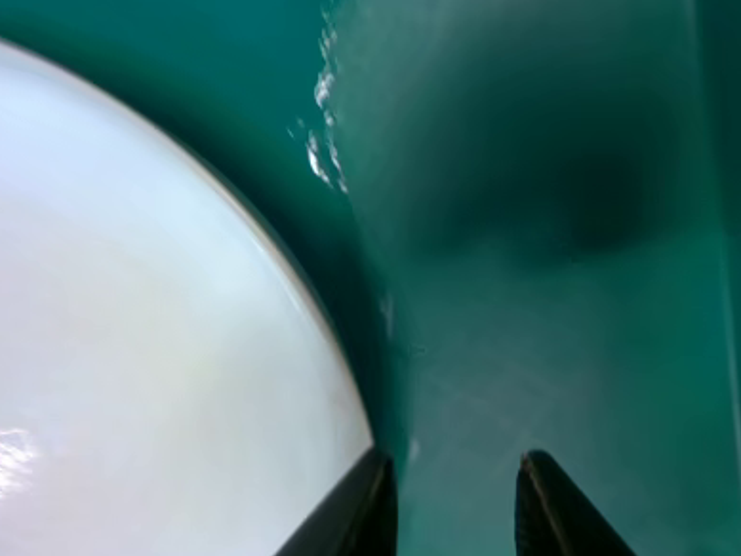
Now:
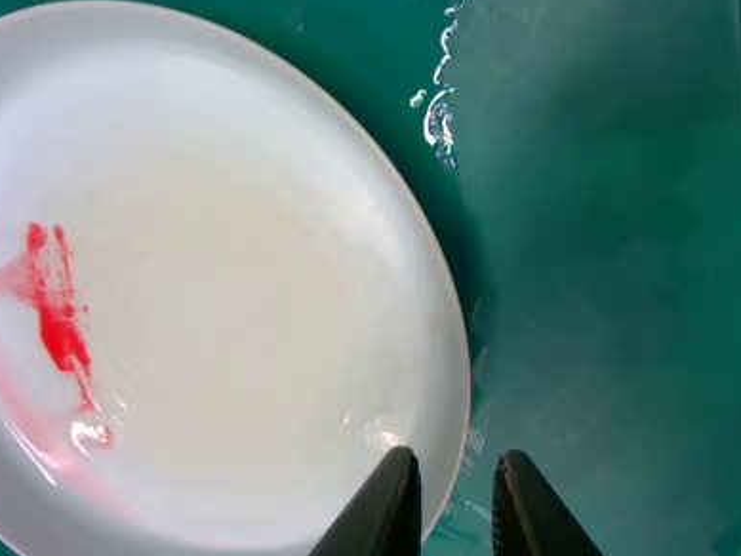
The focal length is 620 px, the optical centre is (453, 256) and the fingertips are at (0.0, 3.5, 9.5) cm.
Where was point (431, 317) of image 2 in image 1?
[331, 392]
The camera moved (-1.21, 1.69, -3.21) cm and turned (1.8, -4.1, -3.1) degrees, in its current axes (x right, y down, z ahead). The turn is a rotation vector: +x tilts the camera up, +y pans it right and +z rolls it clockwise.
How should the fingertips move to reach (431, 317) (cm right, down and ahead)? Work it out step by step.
Same point in image 1: (331, 392)
Lens distortion: small
With the camera's turn undone = (331, 392) rotated by (-1.8, 4.1, 3.1) degrees = (368, 405)
Parallax in y = 405 - 317 = 88 px
Pixels from centre = 405 - 256 = 149 px
Depth = (focal length * move down - pixels from centre * move ahead) / parallax = (620 * 1.69 - 149 * (-3.21)) / 88 = (1047.8 - (-478.29)) / 88 = 1526.09 / 88 = 17.3 cm
Right of the camera = (x - centre x) * depth / focal length = (431 - 453) * 17.3 / 620 = -0.6 cm
Down from the camera = (y - centre y) * depth / focal length = (317 - 256) * 17.3 / 620 = 1.7 cm
From the fingertips = (right, down, depth) - fingertips = (-0.6, 1.7, 17.3) - (0.0, 3.5, 9.5) = (-0.6, -1.8, 7.8) cm
Would closing now pinch that exact spot? no
